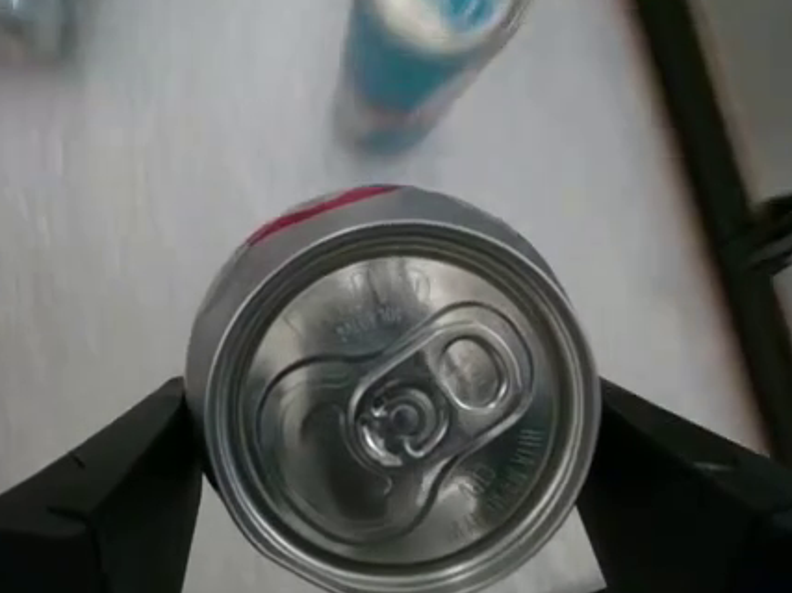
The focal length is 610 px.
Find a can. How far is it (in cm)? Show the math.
Position in the image: (392, 386)
Endpoints: (207, 457), (580, 333)
Apparent size = √((580 - 207)² + (457 - 333)²) = 393 px
Real size ≈ 5.6 cm
Depth = focal length × real size / apparent size = 610 × 5.6 / 393 = 8.7 cm
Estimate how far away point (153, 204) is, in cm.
30.5
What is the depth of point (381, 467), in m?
0.087
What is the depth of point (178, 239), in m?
0.306
